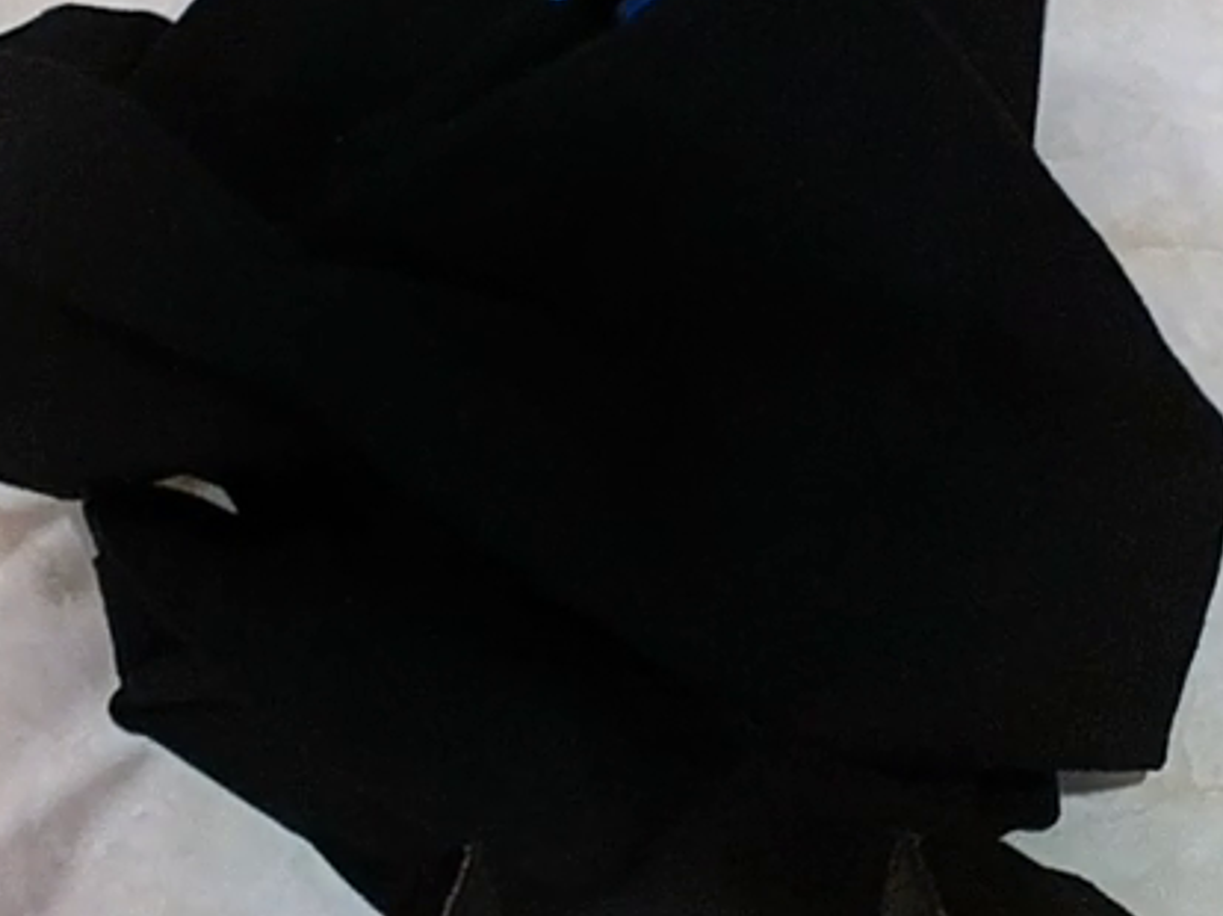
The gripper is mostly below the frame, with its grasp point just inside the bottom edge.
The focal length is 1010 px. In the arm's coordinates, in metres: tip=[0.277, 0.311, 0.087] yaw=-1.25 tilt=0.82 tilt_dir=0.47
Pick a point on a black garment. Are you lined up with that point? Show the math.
Black garment: pixel (716, 465)
Spot straight below the gripper: (723, 866)
Error right in the image ≈ 0.002 m
Error up in the image ≈ 0.051 m
Image right, in the arm's axes = (cos(yaw), sin(yaw)) = (cos(-1.25), sin(-1.25)) = (0.315, -0.949)
Image up, in the arm's axes = (-sin(yaw), cos(yaw)) = (0.949, 0.315)
Move = error right × image right + error up × image up = 0.002 × (0.315, -0.949) + 0.051 × (0.949, 0.315) = (0.049, 0.014) m
New position = tip + move = (0.277, 0.311) + (0.049, 0.014) = (0.326, 0.325) m
Length of the move = √(0.049² + 0.014²) = 0.051 m
Lined up (within 0.02 m)? 0.051 ≥ 0.02, so no
